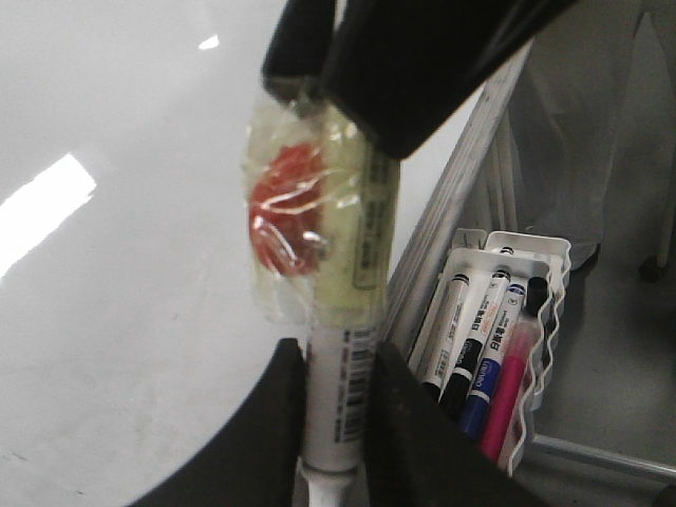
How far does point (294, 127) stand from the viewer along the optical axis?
0.10 metres

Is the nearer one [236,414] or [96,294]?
[236,414]

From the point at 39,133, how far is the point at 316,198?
17.4 centimetres

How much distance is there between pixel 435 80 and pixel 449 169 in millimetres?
228

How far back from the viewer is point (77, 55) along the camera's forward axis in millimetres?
244

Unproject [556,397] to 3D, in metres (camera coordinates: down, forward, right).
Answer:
(0.344, 1.094, 0.453)

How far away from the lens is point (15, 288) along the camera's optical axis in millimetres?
184

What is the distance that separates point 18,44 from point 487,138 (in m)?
0.26

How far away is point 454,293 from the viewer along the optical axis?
0.46 meters

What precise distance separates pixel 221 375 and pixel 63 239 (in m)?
0.08

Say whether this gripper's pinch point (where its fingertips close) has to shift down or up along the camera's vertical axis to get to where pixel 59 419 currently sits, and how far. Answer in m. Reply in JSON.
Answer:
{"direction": "down", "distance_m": 0.028}

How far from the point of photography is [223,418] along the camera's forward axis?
0.19m

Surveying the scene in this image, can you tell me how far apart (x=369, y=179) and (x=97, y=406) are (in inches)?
5.47

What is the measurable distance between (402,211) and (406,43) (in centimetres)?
20.1

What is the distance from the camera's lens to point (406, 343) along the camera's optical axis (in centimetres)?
23.0

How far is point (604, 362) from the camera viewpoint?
1.13m

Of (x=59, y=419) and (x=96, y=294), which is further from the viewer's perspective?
(x=96, y=294)

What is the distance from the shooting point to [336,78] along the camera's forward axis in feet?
0.27

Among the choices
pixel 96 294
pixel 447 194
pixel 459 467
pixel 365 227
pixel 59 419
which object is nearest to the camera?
pixel 459 467

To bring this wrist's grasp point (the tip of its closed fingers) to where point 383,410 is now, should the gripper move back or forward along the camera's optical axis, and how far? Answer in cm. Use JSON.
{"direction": "back", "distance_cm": 2.8}

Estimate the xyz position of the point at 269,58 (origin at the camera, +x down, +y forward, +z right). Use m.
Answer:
(-0.034, 0.102, -0.013)

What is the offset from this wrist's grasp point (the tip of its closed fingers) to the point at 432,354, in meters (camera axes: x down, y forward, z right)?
(0.065, 0.302, 0.076)

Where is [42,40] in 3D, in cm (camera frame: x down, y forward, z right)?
(-8.7, 24.0, -13.5)

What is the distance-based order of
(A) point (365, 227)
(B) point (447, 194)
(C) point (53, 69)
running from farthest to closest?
(B) point (447, 194)
(C) point (53, 69)
(A) point (365, 227)

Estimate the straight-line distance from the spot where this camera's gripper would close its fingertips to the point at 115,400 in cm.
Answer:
10.2

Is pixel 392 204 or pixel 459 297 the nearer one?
pixel 392 204

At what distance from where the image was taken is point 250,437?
7.6cm
